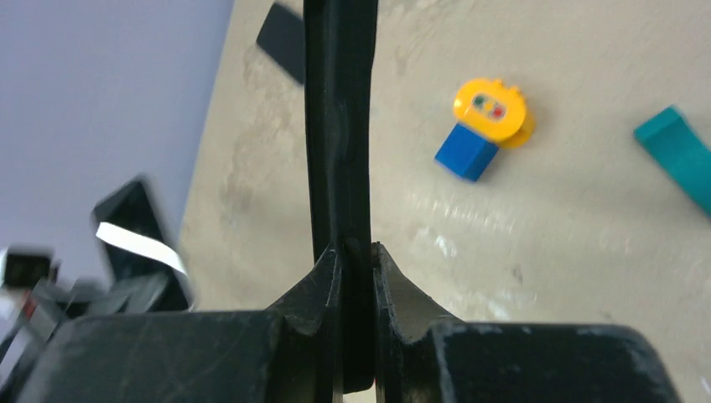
Seen from the camera, the spot at (440, 171) lies at a depth of 0.345 m.
The direct distance between the spot at (515, 382) and the spot at (68, 312) works out to 0.392 m.
Looking at the spot at (89, 32) and the spot at (158, 215), what sits nearer the lens is the spot at (158, 215).
distance from the spot at (445, 122) to the spot at (158, 215) is roughly 0.281 m
Between the spot at (67, 92) and the spot at (515, 382), the lens is nearest to the spot at (515, 382).
The depth of the spot at (445, 122) is 0.346 m.
The spot at (68, 312) lies at roughly 0.310 m from the camera.
